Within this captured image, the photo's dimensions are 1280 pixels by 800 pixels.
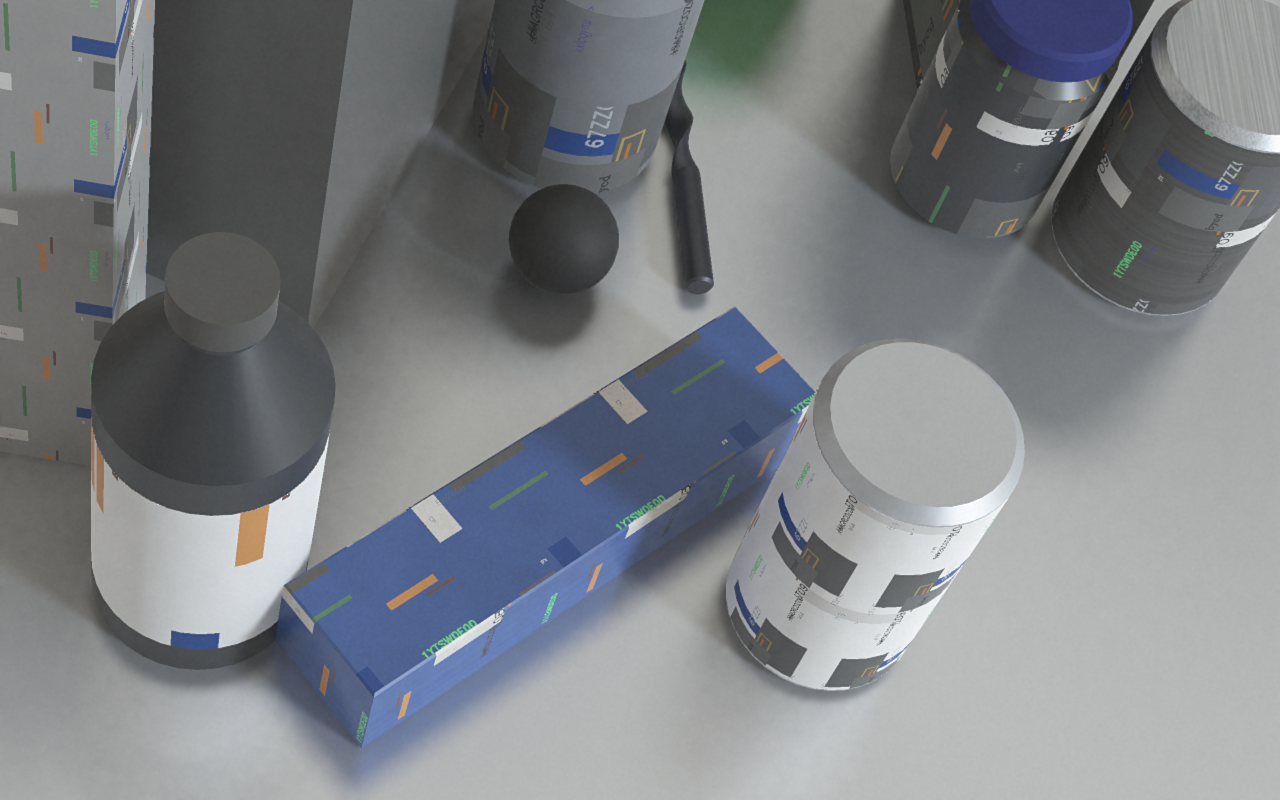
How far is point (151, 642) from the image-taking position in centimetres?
70.4

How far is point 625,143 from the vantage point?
82.3 centimetres

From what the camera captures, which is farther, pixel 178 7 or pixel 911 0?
pixel 911 0

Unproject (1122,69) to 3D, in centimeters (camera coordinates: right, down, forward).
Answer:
(20.2, -13.9, 94.3)

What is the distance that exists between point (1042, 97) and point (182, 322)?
0.347 m

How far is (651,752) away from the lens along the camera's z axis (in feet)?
2.401

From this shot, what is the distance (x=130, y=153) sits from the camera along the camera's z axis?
25.47 inches

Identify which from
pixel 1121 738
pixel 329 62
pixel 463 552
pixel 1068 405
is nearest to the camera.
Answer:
pixel 329 62

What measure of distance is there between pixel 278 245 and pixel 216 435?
0.150 meters

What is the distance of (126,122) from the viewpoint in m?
0.624

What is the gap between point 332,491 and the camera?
2.492 ft

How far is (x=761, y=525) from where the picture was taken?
0.723 meters

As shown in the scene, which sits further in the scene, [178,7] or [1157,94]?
[1157,94]

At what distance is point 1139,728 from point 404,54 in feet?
1.113

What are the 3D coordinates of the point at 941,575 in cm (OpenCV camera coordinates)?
(9.3, 5.4, 69.3)

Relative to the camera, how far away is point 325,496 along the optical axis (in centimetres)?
75.8

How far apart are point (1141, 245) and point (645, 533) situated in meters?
0.230
